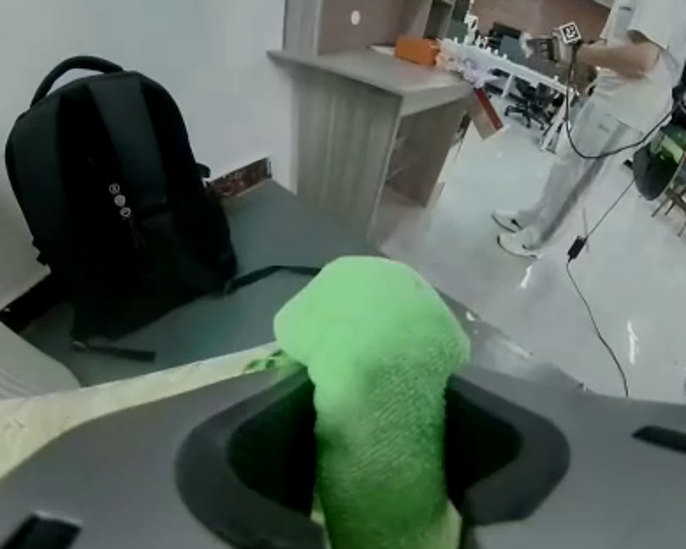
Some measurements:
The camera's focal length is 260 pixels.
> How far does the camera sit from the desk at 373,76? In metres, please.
The depth of the desk at 373,76 is 0.483 m.
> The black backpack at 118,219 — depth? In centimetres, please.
The range from the camera to the black backpack at 118,219 is 42.5 cm.
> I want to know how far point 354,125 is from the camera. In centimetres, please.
Point 354,125 appears at a camera distance of 64.3 cm.
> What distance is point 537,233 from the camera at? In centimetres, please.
Point 537,233 is at a depth of 111.5 cm.
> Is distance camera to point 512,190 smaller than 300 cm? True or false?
true
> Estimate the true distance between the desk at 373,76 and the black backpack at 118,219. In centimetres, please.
The 3D distance between the desk at 373,76 and the black backpack at 118,219 comes to 60.8 cm.
